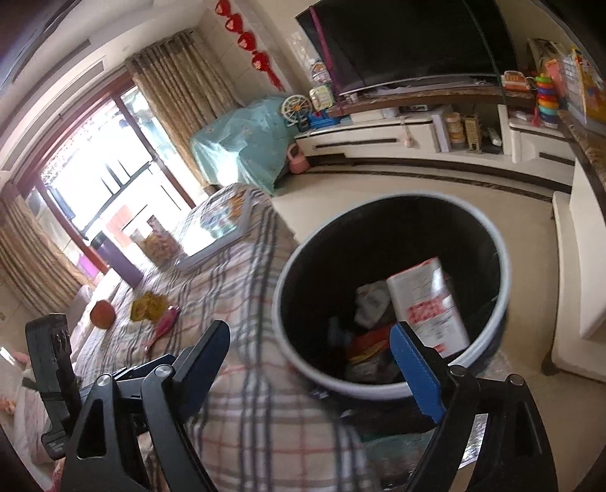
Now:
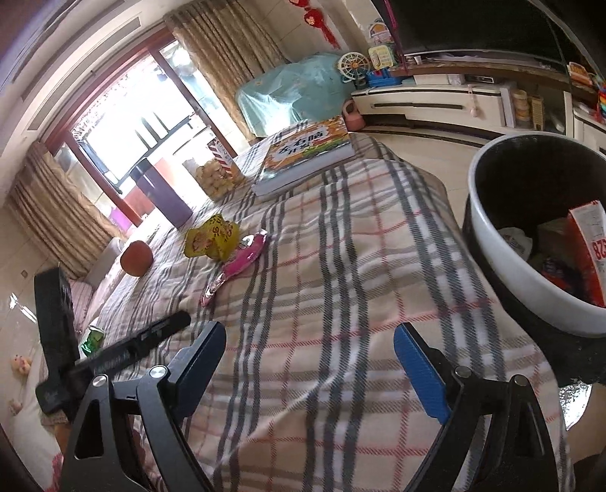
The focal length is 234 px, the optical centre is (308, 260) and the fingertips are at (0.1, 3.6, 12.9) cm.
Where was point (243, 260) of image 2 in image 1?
[164, 325]
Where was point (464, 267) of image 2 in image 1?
[254, 341]
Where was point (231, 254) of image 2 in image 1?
[159, 320]
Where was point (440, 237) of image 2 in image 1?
[250, 319]
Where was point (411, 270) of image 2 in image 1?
[232, 340]
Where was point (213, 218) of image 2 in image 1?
[147, 294]
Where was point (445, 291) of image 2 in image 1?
[241, 356]
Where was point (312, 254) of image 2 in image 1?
[197, 324]
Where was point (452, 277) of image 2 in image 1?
[246, 347]
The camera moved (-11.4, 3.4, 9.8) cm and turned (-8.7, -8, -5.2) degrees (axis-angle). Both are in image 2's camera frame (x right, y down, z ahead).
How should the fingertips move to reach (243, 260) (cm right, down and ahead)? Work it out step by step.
Same point in image 1: (164, 325)
Lens distortion: too large to triangulate
Depth by eye ≈ 23.6 cm
Right of the camera ≈ -6.8 cm
Down from the camera ≈ 0.0 cm
Offset = (right, down, depth) - fingertips = (-6.8, 0.0, 23.6) - (0.1, 3.6, 12.9) = (-6.9, -3.6, 10.7) cm
Would the fingertips close on that exact spot? no
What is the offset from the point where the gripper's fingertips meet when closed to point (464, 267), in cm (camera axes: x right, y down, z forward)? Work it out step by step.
Same point in image 1: (254, 341)
Lens distortion: too large to triangulate
Depth by eye ≈ 11.1 cm
Right of the camera ≈ 8.9 cm
Down from the camera ≈ 0.4 cm
Offset = (right, down, depth) - fingertips = (8.9, 0.4, 11.1) - (0.1, 3.6, 12.9) = (8.8, -3.2, -1.8) cm
Would the fingertips close on that exact spot? no
